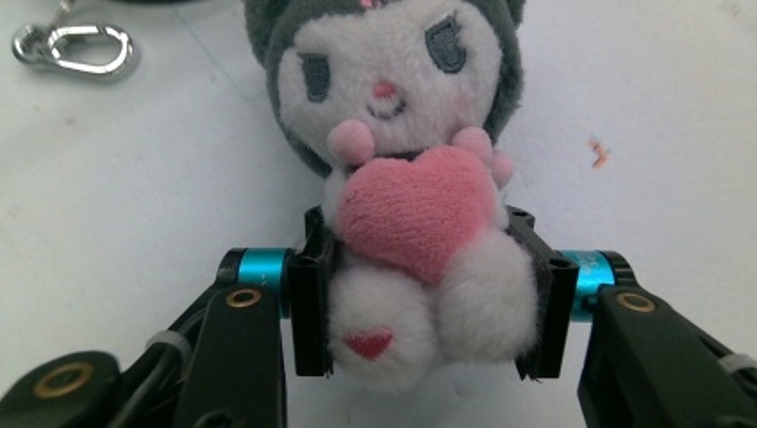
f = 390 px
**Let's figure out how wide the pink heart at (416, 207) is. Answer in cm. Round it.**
3 cm

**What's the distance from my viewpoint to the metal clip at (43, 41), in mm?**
160 mm

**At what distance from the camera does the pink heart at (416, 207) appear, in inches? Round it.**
3 in

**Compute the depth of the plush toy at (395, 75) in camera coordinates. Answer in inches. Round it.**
3 in

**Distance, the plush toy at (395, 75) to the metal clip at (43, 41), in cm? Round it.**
17 cm

